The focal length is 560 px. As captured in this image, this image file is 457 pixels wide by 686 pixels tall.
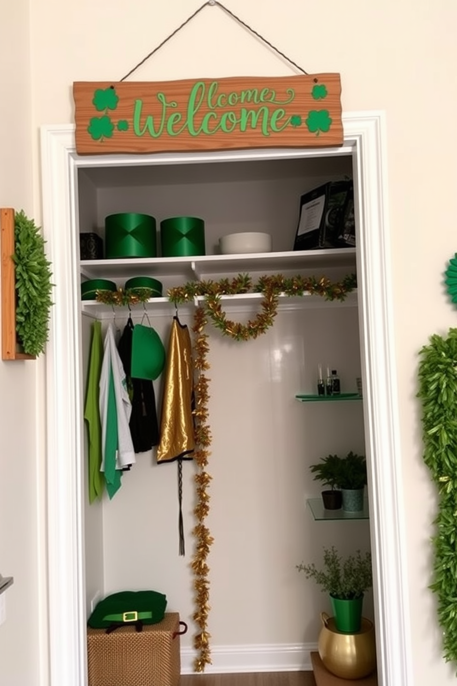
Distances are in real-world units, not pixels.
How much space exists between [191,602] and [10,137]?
93.7 inches

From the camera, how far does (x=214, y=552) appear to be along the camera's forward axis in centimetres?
295

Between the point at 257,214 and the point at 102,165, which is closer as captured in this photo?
the point at 102,165

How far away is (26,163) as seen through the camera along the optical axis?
170 cm

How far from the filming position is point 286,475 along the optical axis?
2941 mm

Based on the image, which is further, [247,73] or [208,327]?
[208,327]

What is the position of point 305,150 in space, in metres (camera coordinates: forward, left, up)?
(1.76, -0.24, 0.60)

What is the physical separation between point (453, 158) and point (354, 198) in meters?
0.31

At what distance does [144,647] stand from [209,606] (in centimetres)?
47

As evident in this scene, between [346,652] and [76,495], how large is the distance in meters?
1.48

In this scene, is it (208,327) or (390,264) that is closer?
(390,264)

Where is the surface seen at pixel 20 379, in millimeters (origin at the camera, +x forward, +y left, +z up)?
(1607, 591, -104)

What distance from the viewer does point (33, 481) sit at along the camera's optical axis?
168cm

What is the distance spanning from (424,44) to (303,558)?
2364mm

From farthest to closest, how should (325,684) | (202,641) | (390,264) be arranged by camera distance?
(202,641), (325,684), (390,264)

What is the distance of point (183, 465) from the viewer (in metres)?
2.96

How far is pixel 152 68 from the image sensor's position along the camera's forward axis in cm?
175

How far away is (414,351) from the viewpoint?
1.71m

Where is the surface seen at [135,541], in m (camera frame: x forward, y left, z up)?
(2.95, 0.49, -1.04)

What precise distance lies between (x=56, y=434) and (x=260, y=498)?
1.52m

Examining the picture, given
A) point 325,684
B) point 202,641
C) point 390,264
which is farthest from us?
point 202,641

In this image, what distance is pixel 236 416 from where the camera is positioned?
2957mm

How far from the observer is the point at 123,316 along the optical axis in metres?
2.93
